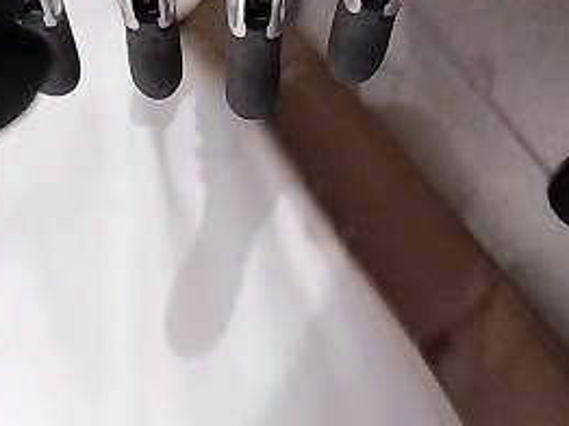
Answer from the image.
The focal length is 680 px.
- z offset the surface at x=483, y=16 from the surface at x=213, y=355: 44 cm
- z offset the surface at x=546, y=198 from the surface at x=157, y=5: 53 cm
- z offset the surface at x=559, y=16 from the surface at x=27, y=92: 59 cm
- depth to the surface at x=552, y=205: 69 cm
